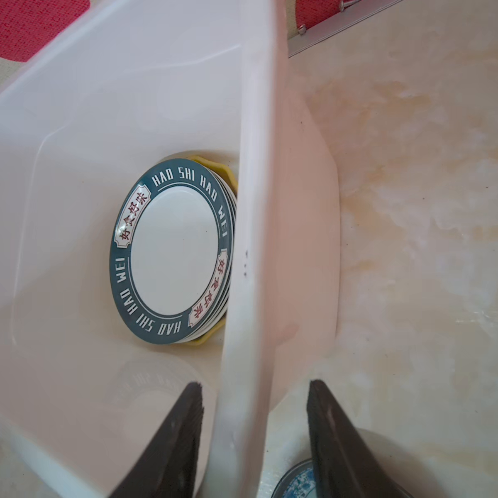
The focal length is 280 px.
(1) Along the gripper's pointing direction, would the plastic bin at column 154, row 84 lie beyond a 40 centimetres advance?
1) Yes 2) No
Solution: 2)
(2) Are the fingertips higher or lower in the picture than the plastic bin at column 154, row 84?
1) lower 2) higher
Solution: 1)
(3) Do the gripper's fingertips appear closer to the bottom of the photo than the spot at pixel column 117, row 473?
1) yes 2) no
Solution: 2)
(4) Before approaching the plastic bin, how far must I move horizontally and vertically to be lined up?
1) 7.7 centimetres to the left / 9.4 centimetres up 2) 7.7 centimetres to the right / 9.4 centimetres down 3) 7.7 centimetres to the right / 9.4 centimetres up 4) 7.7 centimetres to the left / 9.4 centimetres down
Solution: 1)
